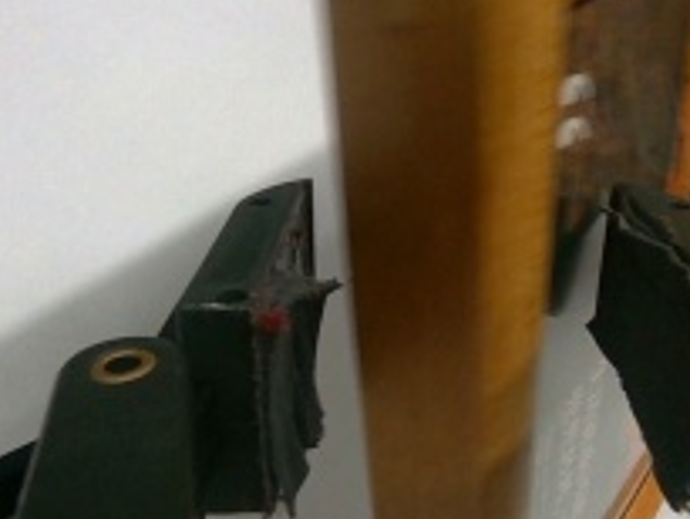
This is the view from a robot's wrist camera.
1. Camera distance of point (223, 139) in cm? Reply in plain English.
The camera is 25.9 cm from point (223, 139).
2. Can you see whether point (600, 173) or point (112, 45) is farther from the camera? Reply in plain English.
Point (112, 45) is the farther one.
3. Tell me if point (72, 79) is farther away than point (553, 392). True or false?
true
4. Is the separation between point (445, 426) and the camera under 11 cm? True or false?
true
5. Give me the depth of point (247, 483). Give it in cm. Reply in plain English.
Roughly 8.1 cm from the viewpoint.
